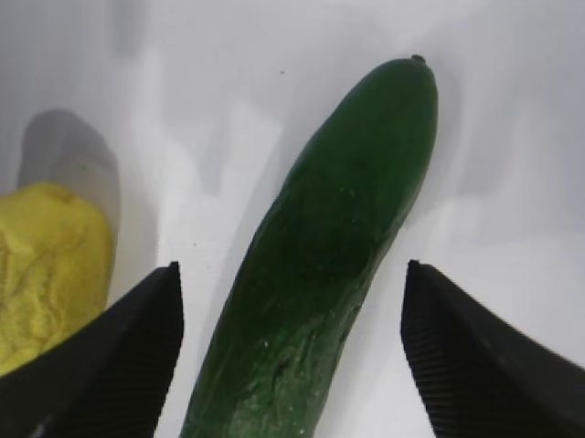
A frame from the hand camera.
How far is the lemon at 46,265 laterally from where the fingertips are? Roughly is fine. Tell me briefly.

7 cm to the left to line up with the lemon at 46,265.

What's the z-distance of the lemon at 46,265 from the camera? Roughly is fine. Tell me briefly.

Roughly 14 cm from the viewpoint.

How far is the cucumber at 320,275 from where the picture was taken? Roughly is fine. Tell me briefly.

About 12 cm.

